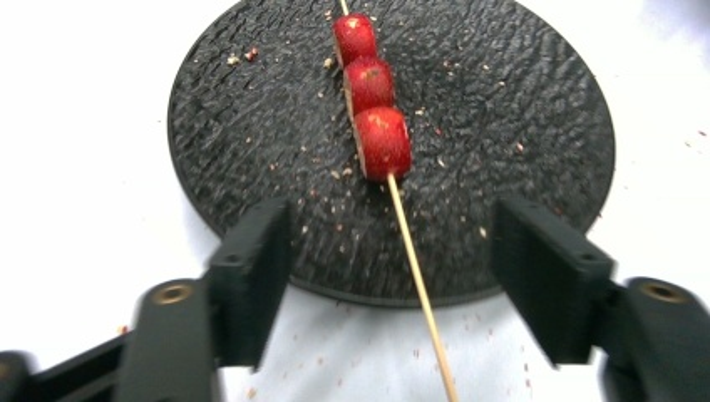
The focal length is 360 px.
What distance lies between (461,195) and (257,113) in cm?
10.4

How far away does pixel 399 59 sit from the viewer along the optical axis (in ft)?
0.670

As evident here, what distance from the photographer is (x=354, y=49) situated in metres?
0.175

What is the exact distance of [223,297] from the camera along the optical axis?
0.229 feet

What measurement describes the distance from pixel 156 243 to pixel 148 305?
10.5cm

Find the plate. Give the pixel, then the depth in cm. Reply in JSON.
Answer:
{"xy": [253, 118], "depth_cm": 17.5}

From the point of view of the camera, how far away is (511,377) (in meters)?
0.136

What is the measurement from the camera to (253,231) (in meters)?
0.081

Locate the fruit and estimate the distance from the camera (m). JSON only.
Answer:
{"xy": [374, 92], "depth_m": 0.156}

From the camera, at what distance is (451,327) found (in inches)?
5.69

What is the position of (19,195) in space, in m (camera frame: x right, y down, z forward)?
(-0.154, -0.003, 0.165)

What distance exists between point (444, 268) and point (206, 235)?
10.2cm

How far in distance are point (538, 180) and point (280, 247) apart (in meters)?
0.125

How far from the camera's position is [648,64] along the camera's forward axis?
0.737 feet

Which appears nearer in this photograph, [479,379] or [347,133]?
[479,379]

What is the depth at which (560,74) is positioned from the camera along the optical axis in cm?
19.0

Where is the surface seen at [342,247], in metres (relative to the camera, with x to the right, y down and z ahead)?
(-0.005, 0.018, 0.142)

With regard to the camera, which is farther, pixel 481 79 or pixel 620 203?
pixel 481 79

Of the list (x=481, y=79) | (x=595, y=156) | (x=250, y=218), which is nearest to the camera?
(x=250, y=218)
